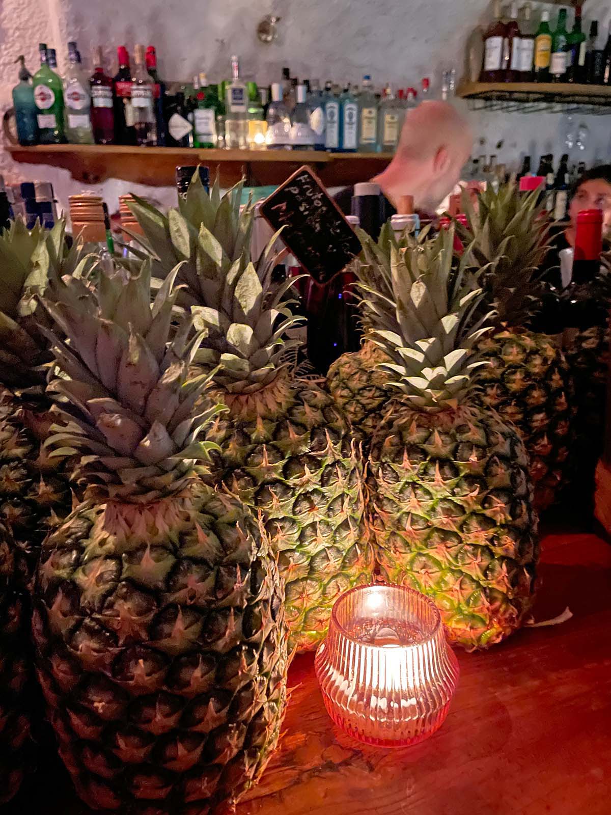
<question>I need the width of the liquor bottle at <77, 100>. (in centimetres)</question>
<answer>8.1 cm</answer>
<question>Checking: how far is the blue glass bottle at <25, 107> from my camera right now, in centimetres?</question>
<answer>221.8 cm</answer>
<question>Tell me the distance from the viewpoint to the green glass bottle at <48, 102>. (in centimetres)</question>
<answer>220.3 cm</answer>
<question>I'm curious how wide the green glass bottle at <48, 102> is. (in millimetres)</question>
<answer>81 mm</answer>
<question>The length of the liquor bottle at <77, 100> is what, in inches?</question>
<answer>12.1 in</answer>
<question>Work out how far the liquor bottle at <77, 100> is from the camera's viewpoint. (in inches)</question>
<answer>86.9 in</answer>
